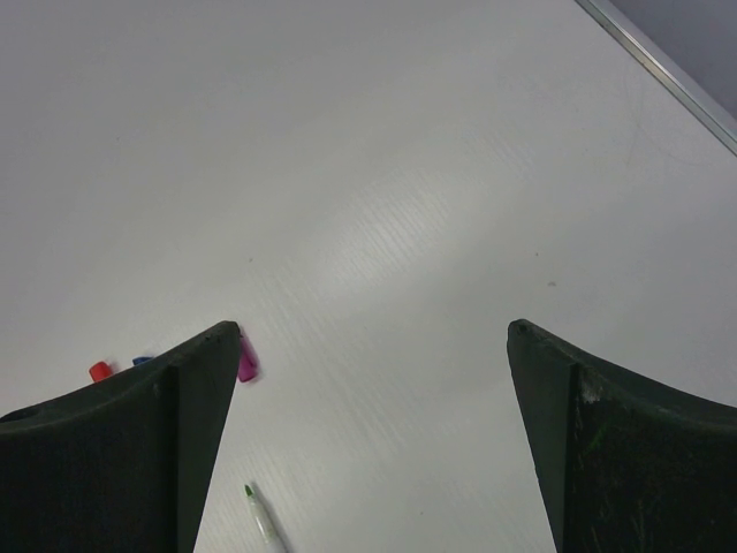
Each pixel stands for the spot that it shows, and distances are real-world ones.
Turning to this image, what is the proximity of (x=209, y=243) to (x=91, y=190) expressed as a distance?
11.6 cm

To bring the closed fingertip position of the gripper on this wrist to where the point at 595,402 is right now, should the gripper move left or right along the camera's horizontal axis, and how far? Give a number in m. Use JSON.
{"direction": "right", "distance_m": 0.045}

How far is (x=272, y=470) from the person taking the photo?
28.4 cm

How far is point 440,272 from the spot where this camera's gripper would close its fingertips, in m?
0.149

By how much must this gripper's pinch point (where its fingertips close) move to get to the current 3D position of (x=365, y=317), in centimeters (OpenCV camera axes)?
(-0.6, 0.7, 14.4)

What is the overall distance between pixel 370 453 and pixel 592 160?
23.2cm

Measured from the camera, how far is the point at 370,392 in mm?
283

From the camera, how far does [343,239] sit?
30.7 cm

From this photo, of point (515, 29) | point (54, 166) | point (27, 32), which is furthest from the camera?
point (27, 32)

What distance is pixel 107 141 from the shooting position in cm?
35.9

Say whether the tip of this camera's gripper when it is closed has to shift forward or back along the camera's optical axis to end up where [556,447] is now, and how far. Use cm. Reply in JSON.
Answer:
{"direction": "back", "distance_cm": 3.9}

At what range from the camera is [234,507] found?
0.927 ft

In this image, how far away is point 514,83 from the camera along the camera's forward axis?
30.9 centimetres

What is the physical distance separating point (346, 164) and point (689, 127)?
0.223 meters

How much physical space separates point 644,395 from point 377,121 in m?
0.279

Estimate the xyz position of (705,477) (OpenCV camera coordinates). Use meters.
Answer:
(0.044, 0.026, 0.060)

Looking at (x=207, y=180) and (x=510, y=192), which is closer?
(x=510, y=192)

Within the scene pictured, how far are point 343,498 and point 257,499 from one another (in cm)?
5.5

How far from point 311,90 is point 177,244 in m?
0.151

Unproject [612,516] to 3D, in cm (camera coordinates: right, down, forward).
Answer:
(4.5, 4.4, 8.5)

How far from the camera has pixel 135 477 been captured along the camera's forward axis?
85 mm

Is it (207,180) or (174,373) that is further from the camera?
(207,180)

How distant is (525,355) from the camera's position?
5.19 inches

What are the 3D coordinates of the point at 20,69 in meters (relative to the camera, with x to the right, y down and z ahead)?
(-0.312, -0.187, 0.392)

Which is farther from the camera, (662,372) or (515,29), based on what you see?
(515,29)

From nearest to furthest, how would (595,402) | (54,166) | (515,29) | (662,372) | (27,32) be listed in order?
(595,402), (662,372), (515,29), (54,166), (27,32)

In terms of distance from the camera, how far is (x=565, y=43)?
0.309 meters
